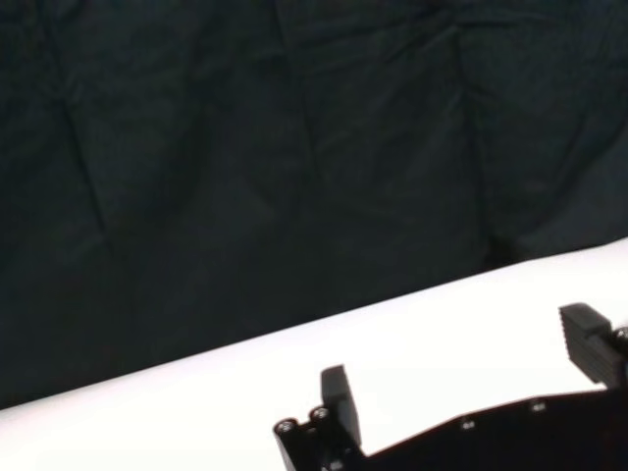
**Question:** Range to the point at 237,336?
**Answer:** Estimated at 598 mm.

**Question:** Find the distance between the point at 164,138 and the camera.
**Answer:** The point at 164,138 sits about 531 mm away.

**Question:** Depth of the point at 1,256 from the viewer?
**Answer:** Its depth is about 534 mm.

